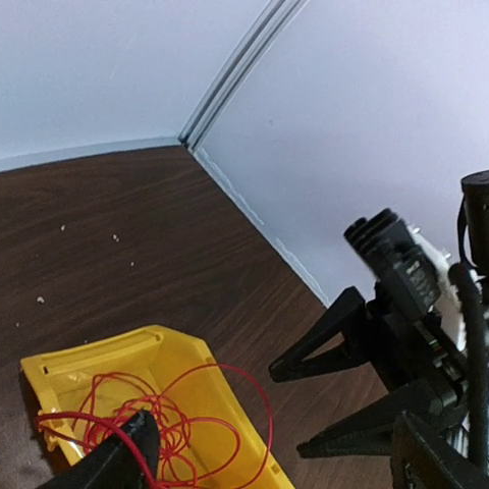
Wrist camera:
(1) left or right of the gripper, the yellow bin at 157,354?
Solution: left
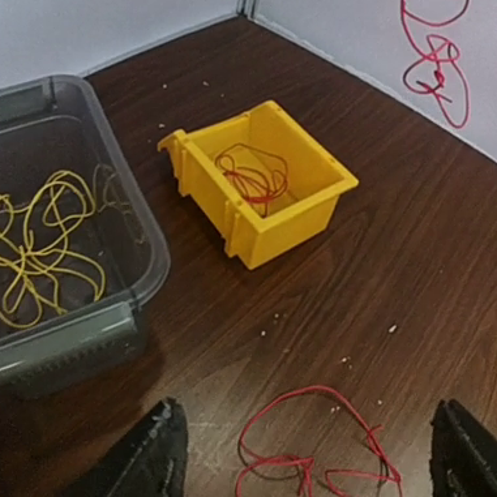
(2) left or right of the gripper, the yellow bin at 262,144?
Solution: left
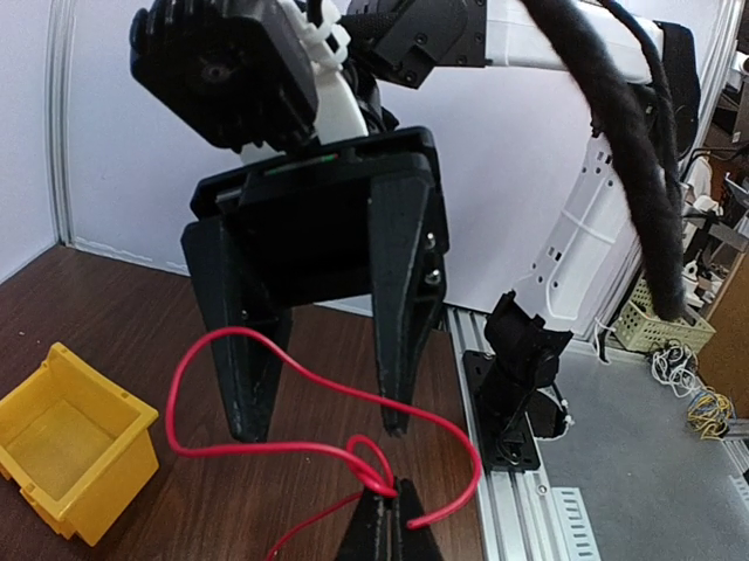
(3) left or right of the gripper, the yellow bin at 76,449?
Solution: left
